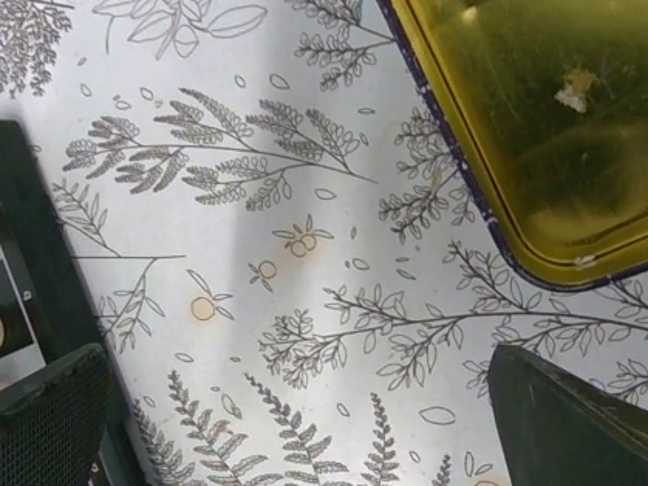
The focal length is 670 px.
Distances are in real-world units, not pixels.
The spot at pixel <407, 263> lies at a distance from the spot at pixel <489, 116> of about 0.05 m.
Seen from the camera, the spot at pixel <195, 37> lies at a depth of 0.21 m.
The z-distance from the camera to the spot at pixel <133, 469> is 0.23 m.
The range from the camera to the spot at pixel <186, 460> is 0.23 m.
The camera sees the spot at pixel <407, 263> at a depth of 0.20 m.
